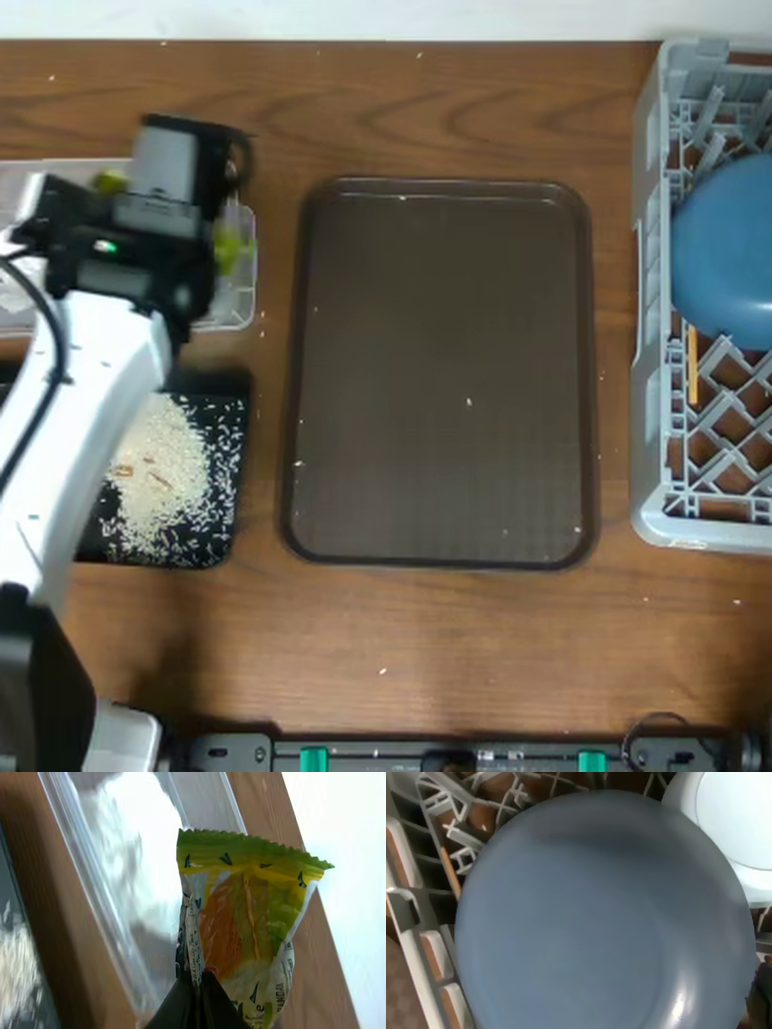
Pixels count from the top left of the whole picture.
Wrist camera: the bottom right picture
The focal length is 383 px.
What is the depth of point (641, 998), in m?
0.201
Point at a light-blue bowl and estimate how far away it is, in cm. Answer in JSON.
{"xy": [606, 931], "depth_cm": 20.7}
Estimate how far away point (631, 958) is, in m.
0.202
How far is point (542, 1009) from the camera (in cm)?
22.2
